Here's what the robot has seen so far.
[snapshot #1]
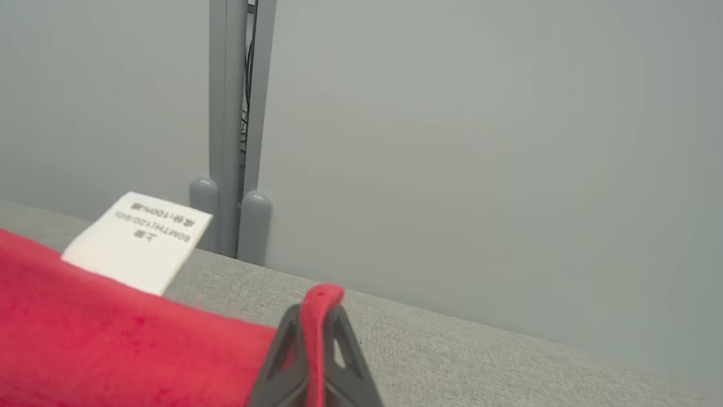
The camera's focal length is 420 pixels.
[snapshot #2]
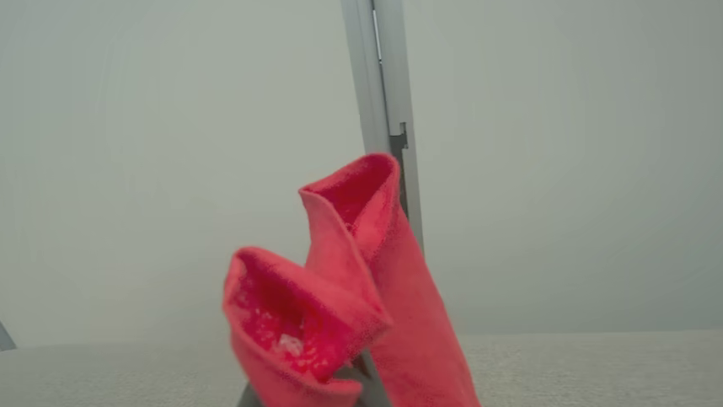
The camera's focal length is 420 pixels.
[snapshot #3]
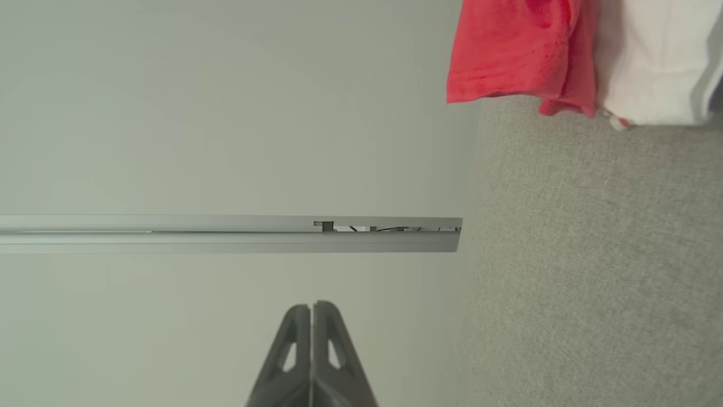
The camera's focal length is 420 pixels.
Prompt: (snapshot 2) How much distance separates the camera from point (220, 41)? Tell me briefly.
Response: Close to 59.6 cm.

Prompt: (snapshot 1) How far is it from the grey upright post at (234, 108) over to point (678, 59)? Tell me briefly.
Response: Looks like 43.3 cm.

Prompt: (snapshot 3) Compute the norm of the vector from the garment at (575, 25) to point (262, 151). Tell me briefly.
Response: Best guess: 54.7 cm.

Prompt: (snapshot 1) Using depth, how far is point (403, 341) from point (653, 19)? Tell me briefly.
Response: Approximately 37.3 cm.

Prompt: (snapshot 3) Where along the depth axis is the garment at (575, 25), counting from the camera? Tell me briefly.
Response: I'd say 19.4 cm.

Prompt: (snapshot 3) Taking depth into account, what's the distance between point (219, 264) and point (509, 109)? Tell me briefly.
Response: 55.2 cm

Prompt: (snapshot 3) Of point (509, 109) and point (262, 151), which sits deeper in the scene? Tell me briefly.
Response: I'd go with point (262, 151).

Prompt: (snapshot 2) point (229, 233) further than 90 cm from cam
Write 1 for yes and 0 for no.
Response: 0

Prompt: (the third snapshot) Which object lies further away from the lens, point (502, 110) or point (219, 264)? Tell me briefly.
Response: Point (219, 264) is farther.

